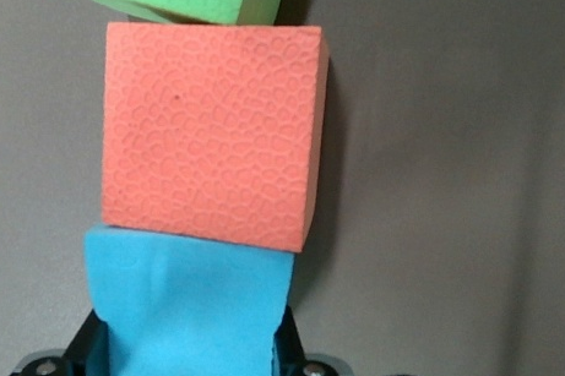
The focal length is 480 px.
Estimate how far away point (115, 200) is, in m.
0.14
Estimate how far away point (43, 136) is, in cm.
20.3
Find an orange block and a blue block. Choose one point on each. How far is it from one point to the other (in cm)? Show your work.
Orange block: pixel (213, 109), depth ≈ 13.5 cm
Blue block: pixel (191, 306), depth ≈ 14.0 cm
Offset across the image ≈ 5.8 cm
Depth offset = 14.0 - 13.5 = 0.5 cm
Total distance = √(offset across the image² + depth offset²) = √(5.8² + 0.5²) = 5.8 cm
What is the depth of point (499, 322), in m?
0.20
